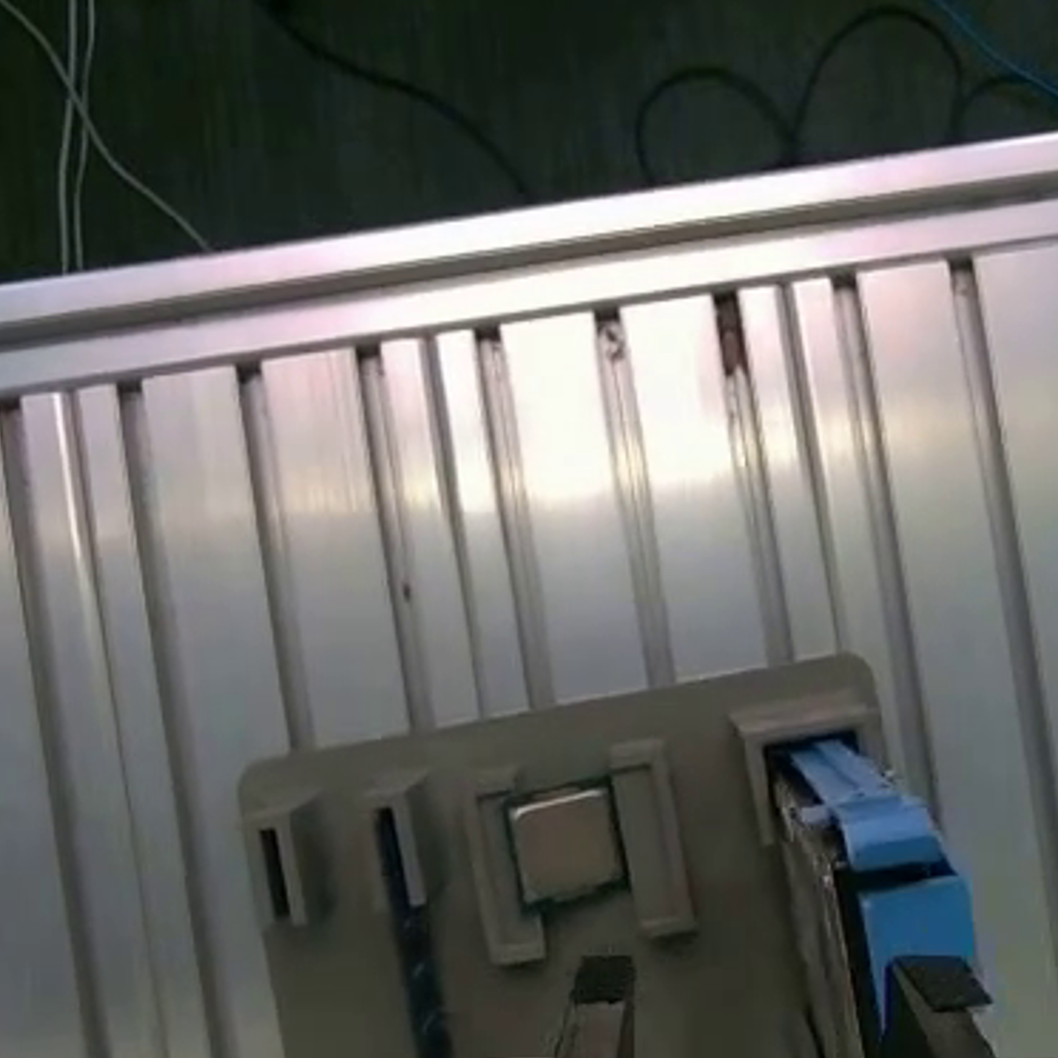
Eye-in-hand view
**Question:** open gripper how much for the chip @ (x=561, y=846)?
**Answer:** 3.3 cm

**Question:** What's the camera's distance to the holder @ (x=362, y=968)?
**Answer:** 35.9 cm

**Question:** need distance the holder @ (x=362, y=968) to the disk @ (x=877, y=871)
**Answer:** 21.4 cm

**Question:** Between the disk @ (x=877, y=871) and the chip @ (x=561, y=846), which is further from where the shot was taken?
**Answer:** The chip

